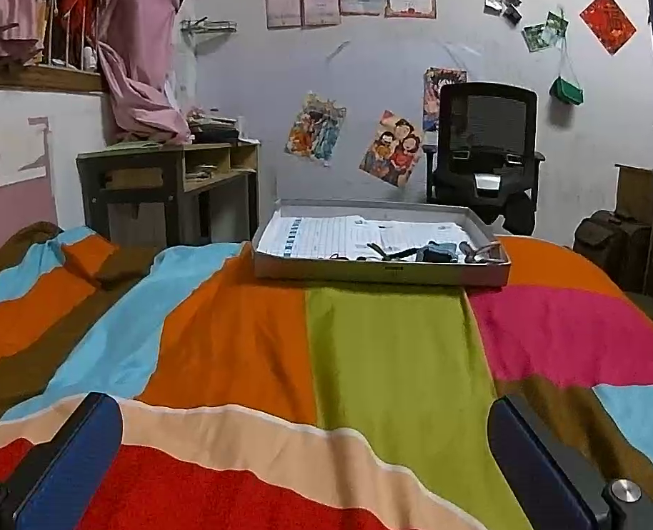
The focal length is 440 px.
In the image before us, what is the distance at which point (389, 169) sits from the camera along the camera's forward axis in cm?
243.9

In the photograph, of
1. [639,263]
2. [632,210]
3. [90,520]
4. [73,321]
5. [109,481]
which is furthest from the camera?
[632,210]

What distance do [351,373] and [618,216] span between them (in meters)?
1.624

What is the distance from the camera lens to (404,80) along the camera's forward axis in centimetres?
229.1

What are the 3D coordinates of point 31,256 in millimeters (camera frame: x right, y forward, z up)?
(-745, 936, 25)

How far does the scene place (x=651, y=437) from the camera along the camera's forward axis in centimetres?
34.9

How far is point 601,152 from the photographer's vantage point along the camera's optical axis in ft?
7.493

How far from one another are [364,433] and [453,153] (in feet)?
5.692

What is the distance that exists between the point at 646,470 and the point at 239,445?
384mm

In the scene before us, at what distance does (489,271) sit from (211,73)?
2283 millimetres

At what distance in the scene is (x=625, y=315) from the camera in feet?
1.781

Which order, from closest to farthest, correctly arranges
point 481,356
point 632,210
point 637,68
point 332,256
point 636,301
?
1. point 481,356
2. point 332,256
3. point 636,301
4. point 632,210
5. point 637,68

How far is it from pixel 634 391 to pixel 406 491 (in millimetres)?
330

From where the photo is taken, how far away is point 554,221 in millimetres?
2438

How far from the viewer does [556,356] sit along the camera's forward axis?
0.484 meters

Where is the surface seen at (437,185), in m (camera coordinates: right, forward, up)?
(0.535, 2.049, 0.382)

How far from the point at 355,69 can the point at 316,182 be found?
27.14 inches

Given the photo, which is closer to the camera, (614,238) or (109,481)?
(109,481)

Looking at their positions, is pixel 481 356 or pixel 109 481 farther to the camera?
pixel 481 356

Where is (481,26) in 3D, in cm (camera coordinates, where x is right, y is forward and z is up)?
(90.7, 215.5, 136.8)

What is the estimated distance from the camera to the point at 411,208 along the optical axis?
79.0cm

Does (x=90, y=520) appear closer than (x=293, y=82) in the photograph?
Yes

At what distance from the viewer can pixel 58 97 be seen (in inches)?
45.15
